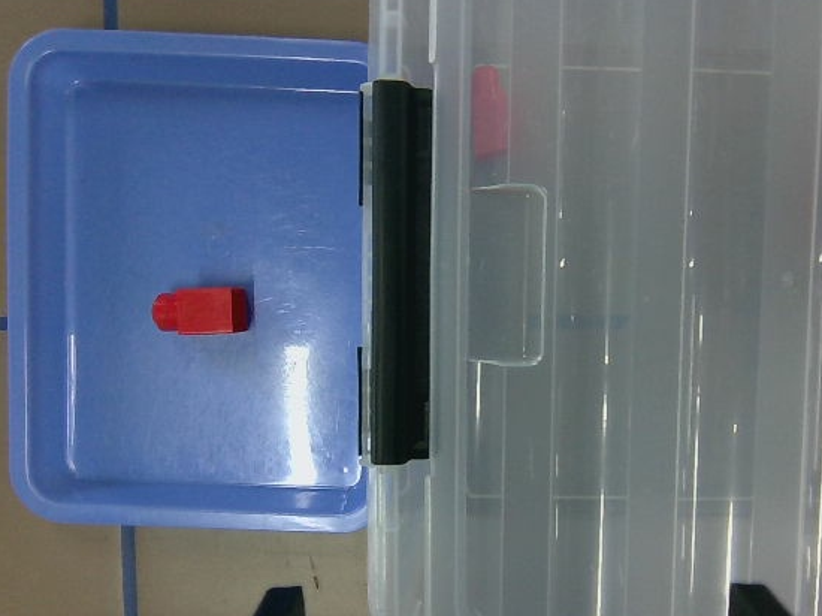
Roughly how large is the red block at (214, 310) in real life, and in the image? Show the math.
Real size ≈ 6.1 cm
Edges: (153, 310), (248, 310)
Size in the image = 248 - 153 = 95 px
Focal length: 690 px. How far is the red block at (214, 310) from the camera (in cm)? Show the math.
Depth = focal length * real size / size in the image = 690 * 6.1 / 95 = 44.3 cm
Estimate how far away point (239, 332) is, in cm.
49.5
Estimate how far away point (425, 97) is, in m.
0.33
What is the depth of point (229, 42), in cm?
46.6
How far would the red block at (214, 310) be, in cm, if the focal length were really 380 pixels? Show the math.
Depth = focal length * real size / size in the image = 380 * 6.1 / 95 = 24.4 cm
